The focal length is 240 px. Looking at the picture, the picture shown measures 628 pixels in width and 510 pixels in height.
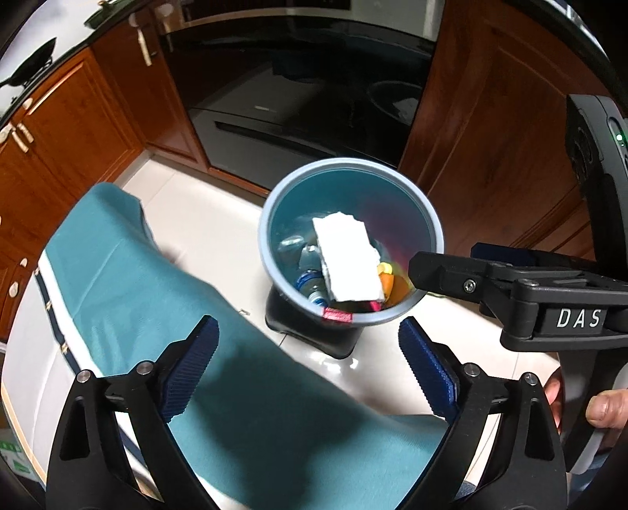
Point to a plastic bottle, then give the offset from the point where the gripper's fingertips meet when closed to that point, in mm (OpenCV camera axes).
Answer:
(310, 285), offset (6, 14, 252)

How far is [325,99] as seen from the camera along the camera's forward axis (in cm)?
34.6

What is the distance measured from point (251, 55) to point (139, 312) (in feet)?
1.444

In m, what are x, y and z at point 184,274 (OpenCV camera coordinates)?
(-0.131, 0.021, 0.235)

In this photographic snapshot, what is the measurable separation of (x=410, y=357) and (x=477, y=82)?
32.4 cm

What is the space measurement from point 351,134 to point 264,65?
208 millimetres

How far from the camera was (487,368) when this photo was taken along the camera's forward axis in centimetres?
56.1

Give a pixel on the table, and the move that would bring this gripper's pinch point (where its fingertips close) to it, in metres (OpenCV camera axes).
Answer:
(130, 298), offset (-0.177, 0.010, 0.061)

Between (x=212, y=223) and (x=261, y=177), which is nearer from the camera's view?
(x=261, y=177)

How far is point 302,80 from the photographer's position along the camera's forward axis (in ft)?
1.084

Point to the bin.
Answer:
[275,251]

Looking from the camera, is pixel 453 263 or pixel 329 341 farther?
pixel 329 341

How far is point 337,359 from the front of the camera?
61.3 cm

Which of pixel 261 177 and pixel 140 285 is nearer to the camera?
pixel 140 285

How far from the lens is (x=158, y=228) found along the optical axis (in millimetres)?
813

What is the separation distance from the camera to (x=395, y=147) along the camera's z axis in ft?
1.192

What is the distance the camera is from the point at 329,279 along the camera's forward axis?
27.2 cm

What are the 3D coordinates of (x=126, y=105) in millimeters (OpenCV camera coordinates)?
(-743, -613, 634)

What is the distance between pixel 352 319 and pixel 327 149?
13.84 inches

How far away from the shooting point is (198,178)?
90.6 centimetres
